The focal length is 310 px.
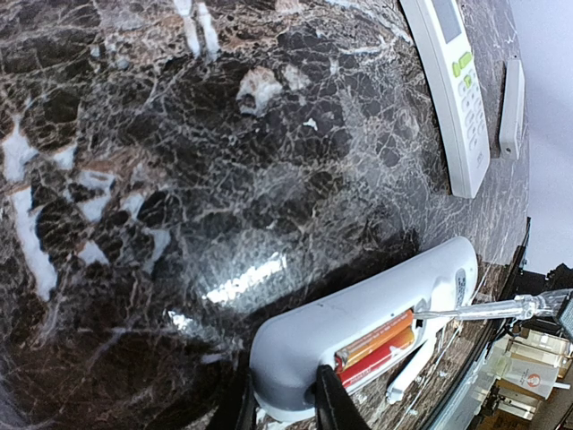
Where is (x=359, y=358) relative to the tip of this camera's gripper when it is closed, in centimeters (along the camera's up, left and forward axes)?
(0.4, -2.6, 0.6)

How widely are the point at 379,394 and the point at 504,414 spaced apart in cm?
501.8

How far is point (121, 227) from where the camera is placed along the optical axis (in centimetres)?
6.6

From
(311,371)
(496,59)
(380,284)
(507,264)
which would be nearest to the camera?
(311,371)

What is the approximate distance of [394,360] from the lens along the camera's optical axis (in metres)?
0.110

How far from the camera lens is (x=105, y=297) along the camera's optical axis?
0.065m

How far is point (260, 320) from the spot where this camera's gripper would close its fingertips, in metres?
0.022

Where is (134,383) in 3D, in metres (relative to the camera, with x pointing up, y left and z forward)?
(-0.048, 0.041, 0.072)

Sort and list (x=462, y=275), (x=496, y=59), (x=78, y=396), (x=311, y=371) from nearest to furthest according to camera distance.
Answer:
(x=78, y=396)
(x=311, y=371)
(x=462, y=275)
(x=496, y=59)

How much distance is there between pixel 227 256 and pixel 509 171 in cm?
39.5

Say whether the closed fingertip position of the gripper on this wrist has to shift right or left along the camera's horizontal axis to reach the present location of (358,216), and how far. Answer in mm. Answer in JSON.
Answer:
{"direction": "right", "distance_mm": 29}

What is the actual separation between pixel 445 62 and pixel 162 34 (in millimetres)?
135

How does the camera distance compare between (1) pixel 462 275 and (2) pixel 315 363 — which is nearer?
(2) pixel 315 363

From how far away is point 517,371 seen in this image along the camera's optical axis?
1.831ft

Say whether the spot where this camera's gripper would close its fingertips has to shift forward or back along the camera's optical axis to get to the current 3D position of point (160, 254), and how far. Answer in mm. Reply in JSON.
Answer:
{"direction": "back", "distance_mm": 19}

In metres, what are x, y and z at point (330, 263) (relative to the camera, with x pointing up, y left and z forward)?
(-0.018, -0.020, 0.114)

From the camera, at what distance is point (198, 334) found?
0.083 m

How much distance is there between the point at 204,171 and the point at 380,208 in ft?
0.268

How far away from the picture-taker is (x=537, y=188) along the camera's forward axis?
50.6 centimetres

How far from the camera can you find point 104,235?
6.4cm

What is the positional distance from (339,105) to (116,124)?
0.076 m

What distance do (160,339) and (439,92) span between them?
0.557 ft

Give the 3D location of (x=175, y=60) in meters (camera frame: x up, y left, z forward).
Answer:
(0.039, 0.026, 0.068)

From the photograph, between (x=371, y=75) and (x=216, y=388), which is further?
(x=371, y=75)

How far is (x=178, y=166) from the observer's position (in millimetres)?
73

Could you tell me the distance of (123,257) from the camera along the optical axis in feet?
0.222

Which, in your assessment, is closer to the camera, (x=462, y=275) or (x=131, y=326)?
(x=131, y=326)
